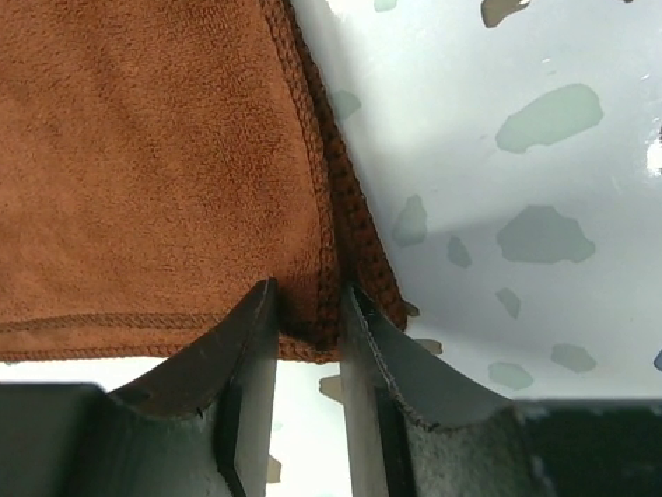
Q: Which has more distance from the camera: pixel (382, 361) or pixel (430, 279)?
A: pixel (430, 279)
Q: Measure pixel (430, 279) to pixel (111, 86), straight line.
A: 10.2 centimetres
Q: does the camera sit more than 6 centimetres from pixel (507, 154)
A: yes
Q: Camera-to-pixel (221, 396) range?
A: 7.5 centimetres
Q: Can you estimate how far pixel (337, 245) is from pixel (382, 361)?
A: 5.4 centimetres
